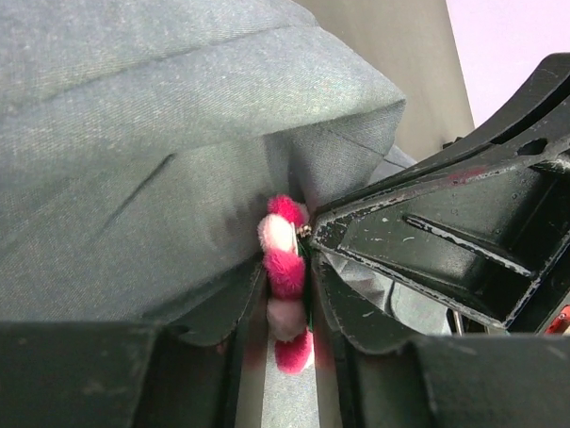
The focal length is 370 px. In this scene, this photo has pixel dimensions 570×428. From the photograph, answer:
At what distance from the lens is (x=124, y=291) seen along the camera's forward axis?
104 millimetres

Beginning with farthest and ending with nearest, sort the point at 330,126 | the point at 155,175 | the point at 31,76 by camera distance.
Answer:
the point at 330,126 > the point at 155,175 > the point at 31,76

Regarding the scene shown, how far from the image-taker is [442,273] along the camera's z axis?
143 mm

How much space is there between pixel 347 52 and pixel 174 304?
0.346 feet

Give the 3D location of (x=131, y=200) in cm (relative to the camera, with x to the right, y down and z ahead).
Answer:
(-4.6, -0.4, 10.9)

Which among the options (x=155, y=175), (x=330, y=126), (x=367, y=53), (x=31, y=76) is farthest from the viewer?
(x=367, y=53)

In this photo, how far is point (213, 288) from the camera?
128 mm

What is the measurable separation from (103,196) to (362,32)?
0.755ft

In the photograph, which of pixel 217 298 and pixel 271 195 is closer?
pixel 217 298

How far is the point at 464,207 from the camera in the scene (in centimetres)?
13.2

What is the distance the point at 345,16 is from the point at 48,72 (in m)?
0.225

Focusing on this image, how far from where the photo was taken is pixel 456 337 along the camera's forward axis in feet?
0.110

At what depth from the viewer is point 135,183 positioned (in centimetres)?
11.1

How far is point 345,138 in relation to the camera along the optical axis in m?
0.143

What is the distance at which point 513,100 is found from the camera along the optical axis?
0.478ft

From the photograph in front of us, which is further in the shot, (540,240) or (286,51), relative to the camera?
(540,240)

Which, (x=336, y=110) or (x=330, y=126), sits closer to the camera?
(x=336, y=110)

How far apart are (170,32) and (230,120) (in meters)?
0.028

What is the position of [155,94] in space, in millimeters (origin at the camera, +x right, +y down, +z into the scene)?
(-27, -25, 76)

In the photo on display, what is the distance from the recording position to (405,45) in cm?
33.6

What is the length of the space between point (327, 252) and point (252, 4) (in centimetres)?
9.4

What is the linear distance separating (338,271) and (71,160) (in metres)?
0.122

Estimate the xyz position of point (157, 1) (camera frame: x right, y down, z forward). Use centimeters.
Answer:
(-3.4, -5.7, 9.7)
